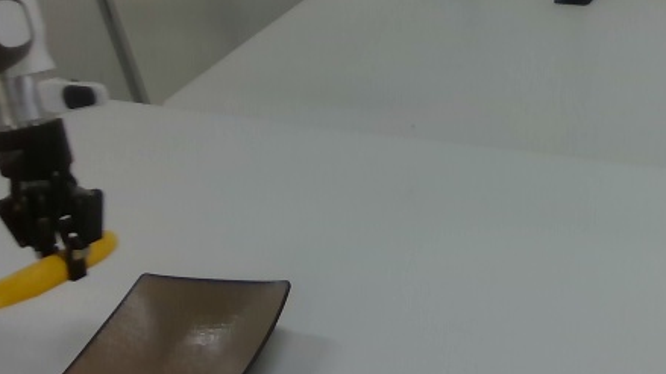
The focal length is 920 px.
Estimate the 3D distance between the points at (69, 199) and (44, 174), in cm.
3.7
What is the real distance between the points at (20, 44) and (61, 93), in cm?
8.3
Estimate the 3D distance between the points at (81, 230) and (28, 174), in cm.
7.9
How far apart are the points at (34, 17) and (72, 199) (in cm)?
19.6
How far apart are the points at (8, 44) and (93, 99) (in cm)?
12.2
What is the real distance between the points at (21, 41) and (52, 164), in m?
0.141
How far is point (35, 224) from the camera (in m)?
1.008
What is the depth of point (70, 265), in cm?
100.9
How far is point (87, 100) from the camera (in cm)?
98.1
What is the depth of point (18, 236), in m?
1.023
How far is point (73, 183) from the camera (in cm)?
99.4
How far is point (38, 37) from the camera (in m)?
0.963
